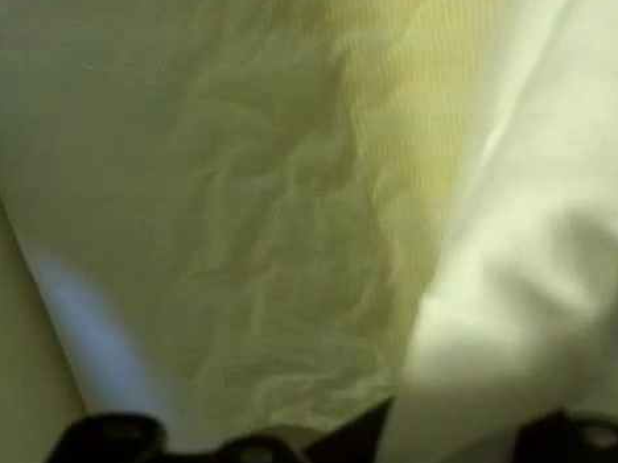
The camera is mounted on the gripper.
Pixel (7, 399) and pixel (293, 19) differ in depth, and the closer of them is pixel (293, 19).
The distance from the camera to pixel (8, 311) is 1.82m.
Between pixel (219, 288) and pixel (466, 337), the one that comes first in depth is pixel (466, 337).
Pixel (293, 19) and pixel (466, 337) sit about 0.99m from each other.
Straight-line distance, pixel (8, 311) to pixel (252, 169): 0.77m.
